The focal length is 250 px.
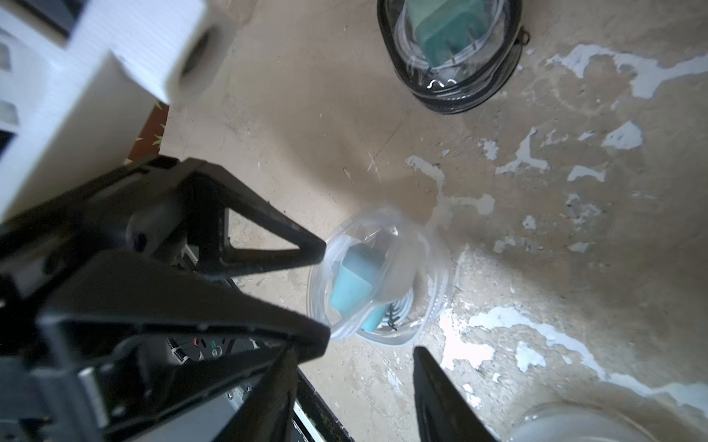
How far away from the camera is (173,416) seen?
0.089 m

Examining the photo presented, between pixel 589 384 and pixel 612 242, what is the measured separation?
75 mm

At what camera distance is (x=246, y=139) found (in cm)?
31.7

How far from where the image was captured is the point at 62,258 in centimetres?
7.2

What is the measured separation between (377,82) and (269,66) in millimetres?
156

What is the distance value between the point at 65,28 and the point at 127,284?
6.1 cm

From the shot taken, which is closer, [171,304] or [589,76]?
[171,304]

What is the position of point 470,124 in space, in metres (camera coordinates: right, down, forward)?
(0.083, -0.063, 0.175)

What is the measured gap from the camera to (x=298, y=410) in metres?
0.259

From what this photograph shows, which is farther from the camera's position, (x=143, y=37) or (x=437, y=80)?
(x=437, y=80)

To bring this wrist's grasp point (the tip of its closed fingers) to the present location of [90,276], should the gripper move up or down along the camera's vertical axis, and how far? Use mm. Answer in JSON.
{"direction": "up", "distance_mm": 37}

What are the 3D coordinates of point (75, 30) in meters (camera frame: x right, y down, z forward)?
(-0.067, -0.043, 0.060)

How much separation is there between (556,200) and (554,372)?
9.5cm

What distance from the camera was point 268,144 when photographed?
0.962 feet

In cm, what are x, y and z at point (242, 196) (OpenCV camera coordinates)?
(-6.1, -1.2, 13.7)

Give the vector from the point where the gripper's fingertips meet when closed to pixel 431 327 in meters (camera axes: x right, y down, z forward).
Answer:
(0.059, 0.024, 0.091)

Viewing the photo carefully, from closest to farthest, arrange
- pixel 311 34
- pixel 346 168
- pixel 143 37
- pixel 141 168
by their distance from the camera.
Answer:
1. pixel 143 37
2. pixel 141 168
3. pixel 346 168
4. pixel 311 34

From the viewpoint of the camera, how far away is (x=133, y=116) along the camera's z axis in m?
0.089

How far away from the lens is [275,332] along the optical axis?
0.313 ft

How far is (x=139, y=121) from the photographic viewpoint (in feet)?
0.312

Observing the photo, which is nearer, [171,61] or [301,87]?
[171,61]

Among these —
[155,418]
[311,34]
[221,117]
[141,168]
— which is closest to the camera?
[155,418]

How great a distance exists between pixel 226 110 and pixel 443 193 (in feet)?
1.035

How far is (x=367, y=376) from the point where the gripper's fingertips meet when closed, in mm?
143

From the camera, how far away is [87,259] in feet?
0.261

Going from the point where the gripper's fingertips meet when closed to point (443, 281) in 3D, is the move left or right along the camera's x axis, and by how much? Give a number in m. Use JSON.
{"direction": "right", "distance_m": 0.066}

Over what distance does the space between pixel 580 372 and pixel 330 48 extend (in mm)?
301
